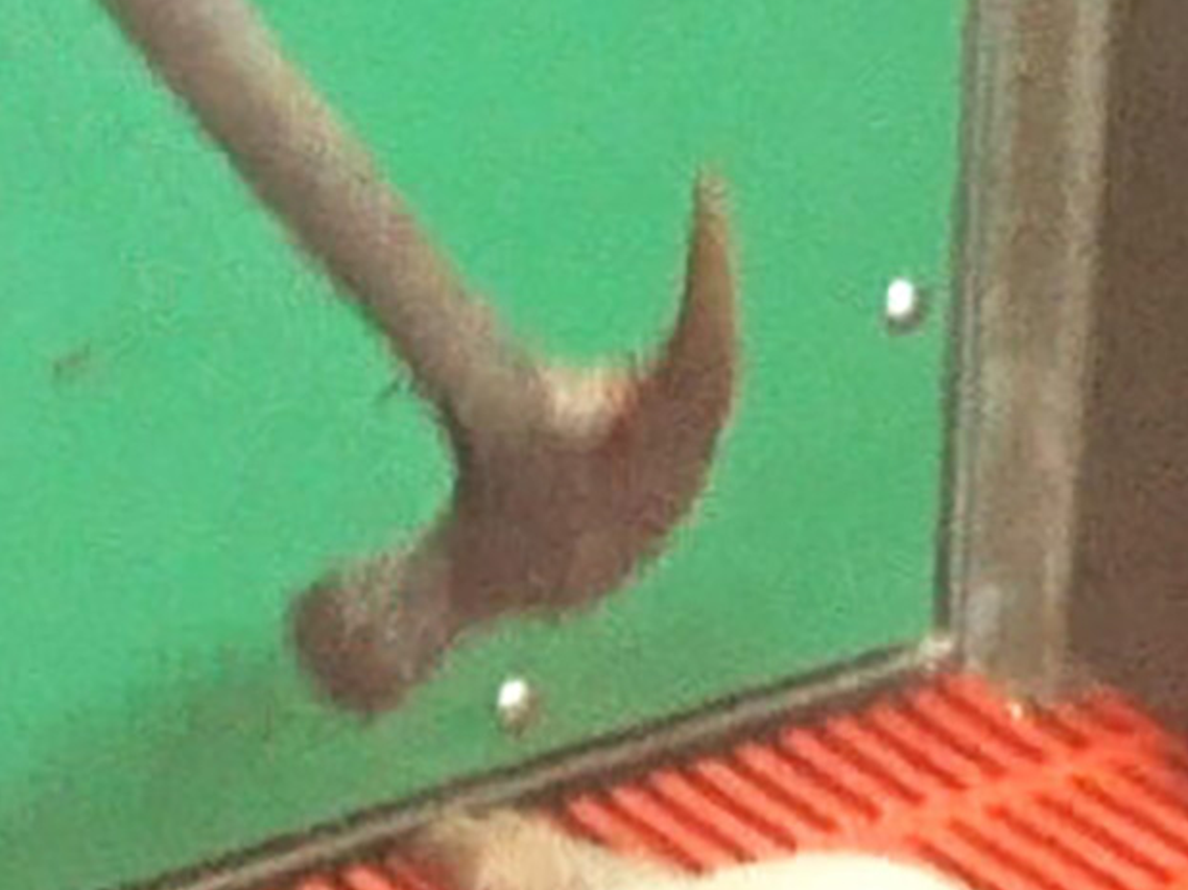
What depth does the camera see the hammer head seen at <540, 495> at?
1.67 meters.
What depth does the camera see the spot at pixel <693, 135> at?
2.01 meters.
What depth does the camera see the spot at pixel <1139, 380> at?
2.13 meters.
